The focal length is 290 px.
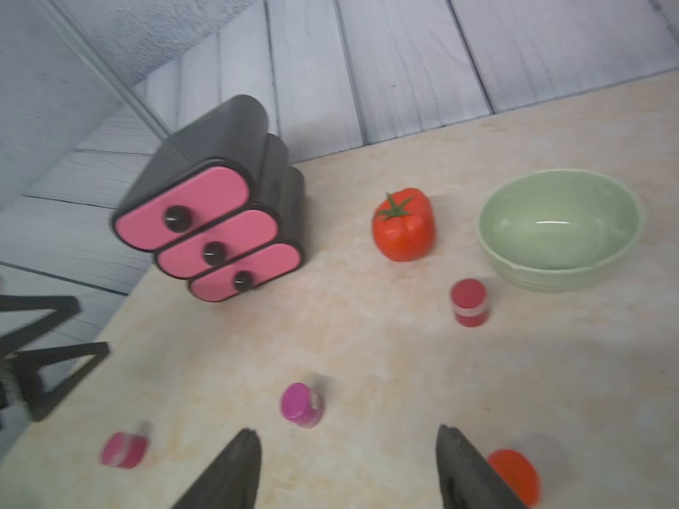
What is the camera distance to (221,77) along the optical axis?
614 millimetres

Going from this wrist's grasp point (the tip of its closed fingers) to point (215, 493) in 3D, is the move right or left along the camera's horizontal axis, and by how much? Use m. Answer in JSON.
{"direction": "left", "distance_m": 0.033}

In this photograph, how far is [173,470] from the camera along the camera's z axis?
0.314 metres

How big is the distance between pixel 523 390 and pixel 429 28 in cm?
46.0

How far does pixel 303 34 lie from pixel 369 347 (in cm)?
49.1

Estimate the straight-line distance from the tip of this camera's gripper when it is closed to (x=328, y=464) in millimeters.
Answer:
198

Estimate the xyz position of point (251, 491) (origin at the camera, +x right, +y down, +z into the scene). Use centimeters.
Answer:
(-2.6, 6.6, 8.2)

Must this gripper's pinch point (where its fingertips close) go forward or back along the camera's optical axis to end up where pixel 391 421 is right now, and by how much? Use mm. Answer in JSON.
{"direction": "forward", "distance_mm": 155}

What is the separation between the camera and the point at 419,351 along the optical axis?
274 millimetres

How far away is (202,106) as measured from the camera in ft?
2.223

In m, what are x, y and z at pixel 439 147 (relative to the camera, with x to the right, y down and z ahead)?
(0.161, -0.157, 0.454)

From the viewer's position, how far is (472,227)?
336mm

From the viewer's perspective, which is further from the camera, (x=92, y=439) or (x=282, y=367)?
(x=92, y=439)

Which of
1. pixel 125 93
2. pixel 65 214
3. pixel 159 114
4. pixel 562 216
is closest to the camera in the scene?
pixel 562 216

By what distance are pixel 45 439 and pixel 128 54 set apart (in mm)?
691

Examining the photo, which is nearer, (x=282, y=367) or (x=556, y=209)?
(x=556, y=209)

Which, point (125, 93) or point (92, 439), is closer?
point (92, 439)

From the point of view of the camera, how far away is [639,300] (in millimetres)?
220

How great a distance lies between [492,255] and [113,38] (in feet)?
2.703

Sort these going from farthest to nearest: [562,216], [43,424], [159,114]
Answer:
[159,114]
[43,424]
[562,216]

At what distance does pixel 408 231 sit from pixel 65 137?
0.730m

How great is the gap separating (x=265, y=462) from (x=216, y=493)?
258mm

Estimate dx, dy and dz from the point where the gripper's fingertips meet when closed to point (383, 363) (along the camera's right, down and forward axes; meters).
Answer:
(0.041, 0.048, 0.191)

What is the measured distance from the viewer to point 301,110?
590 mm

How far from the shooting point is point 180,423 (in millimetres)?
350

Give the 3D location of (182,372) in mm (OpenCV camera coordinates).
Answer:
(-220, 156, 403)

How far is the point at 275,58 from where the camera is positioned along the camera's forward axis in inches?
21.48
